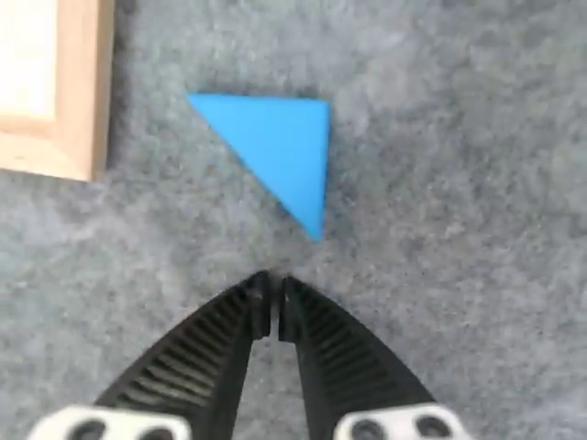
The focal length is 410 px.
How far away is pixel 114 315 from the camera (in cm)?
11.9

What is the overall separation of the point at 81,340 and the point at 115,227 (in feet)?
0.12

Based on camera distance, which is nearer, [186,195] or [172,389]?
[172,389]

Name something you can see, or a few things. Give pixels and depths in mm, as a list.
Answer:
- light blue triangle (275, 152): 99 mm

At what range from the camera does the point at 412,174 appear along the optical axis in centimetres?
11.1

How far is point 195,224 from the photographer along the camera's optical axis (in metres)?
0.11

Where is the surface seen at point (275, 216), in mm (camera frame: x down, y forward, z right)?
(-1, 113, -7)

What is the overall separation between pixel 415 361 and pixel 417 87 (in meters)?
0.08

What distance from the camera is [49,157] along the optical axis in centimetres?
9.8

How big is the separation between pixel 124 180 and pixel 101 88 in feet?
0.08

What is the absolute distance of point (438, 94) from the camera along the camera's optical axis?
0.347ft

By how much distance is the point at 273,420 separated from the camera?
12.9cm

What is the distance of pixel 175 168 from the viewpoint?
108 mm

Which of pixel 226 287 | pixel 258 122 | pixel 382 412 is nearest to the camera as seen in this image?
pixel 382 412

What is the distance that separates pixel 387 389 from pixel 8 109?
0.352 ft

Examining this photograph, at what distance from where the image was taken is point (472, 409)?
0.437ft

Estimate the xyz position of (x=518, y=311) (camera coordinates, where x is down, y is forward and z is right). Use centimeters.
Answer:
(2.7, 12.4, 6.4)

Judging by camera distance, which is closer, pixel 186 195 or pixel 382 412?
pixel 382 412
